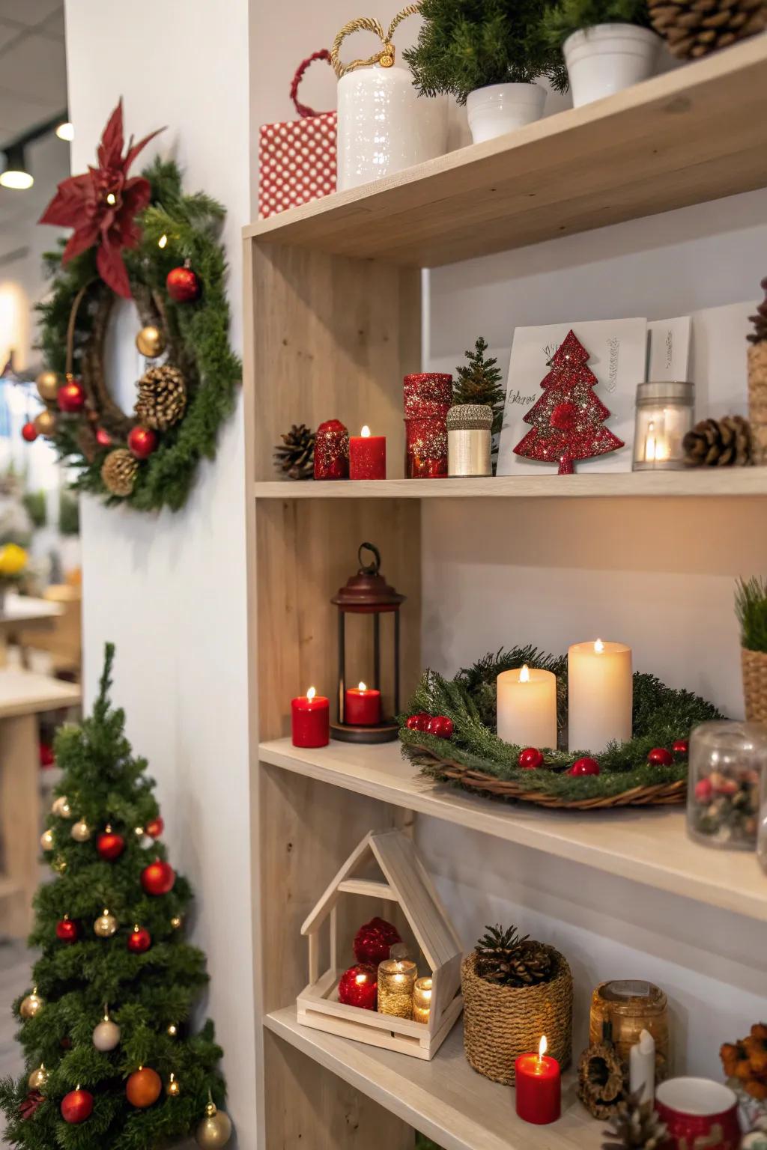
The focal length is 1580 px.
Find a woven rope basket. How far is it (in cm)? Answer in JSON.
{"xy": [515, 1020], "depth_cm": 180.4}
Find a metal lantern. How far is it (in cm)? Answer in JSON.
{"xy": [369, 605], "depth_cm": 194.7}
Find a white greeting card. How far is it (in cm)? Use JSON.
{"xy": [610, 386], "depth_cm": 173.1}
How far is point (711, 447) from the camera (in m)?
1.487
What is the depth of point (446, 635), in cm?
210.1
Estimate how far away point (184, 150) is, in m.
2.228
